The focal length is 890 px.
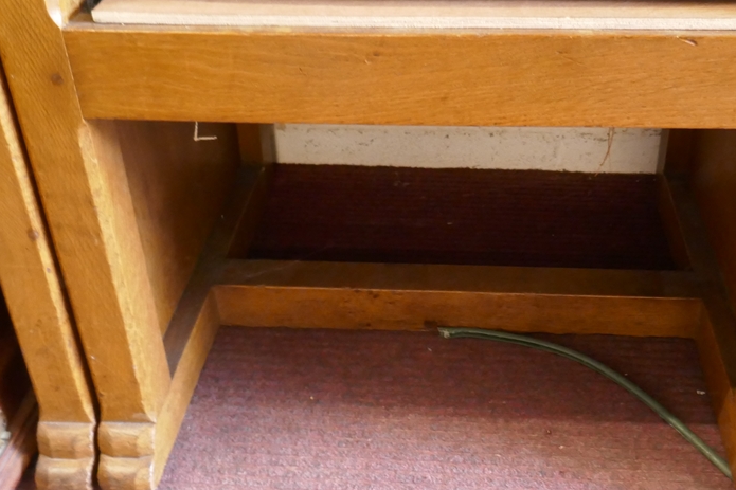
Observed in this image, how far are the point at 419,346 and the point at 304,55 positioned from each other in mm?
511

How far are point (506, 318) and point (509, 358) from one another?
0.17 feet

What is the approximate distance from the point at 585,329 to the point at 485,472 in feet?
0.84

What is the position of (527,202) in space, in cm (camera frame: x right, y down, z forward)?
(25, -7, 137)

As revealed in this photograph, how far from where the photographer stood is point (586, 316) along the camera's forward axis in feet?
3.54

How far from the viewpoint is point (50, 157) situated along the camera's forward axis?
76cm

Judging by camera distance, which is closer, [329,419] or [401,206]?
[329,419]

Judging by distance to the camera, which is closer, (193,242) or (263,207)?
(193,242)

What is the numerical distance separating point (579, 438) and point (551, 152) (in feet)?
2.01

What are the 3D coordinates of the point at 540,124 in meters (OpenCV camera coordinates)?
(0.14, -0.10, 0.71)

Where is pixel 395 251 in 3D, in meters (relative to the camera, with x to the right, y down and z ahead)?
(0.04, 0.01, 1.27)

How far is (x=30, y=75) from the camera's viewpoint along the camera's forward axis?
72 cm

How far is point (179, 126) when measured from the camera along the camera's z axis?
1.08m

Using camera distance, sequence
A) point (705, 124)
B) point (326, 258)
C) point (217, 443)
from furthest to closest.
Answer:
point (326, 258)
point (217, 443)
point (705, 124)

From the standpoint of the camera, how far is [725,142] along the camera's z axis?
1078 millimetres

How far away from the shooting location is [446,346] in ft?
3.62

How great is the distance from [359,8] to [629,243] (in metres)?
0.72

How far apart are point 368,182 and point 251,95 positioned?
2.43ft

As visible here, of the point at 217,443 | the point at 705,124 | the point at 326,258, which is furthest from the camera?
the point at 326,258

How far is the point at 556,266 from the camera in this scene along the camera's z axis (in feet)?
4.01

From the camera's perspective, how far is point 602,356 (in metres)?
1.07

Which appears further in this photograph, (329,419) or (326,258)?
(326,258)

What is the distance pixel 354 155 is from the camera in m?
1.49
